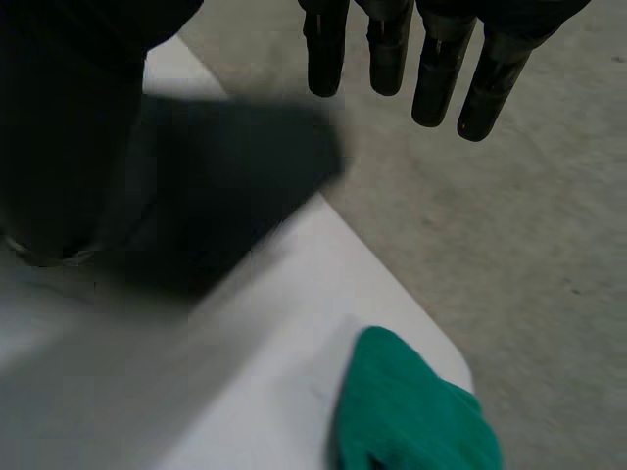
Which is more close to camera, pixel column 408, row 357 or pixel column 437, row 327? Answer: pixel column 408, row 357
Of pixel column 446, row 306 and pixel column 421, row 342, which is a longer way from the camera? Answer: pixel column 446, row 306
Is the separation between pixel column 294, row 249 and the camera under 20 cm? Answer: no
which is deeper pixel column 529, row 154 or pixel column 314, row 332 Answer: pixel column 529, row 154
